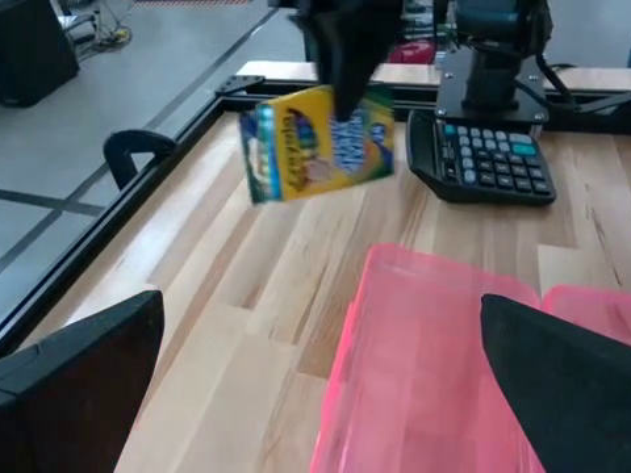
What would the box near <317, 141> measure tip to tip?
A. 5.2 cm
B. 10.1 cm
B.
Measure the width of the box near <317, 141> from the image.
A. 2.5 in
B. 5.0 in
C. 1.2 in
A.
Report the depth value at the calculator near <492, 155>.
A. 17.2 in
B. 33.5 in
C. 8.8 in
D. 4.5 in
A.
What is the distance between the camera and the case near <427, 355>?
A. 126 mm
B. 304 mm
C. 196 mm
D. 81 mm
B.
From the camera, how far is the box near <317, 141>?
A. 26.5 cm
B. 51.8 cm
A.
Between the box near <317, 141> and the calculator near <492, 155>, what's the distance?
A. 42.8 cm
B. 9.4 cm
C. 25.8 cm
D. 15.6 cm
C.
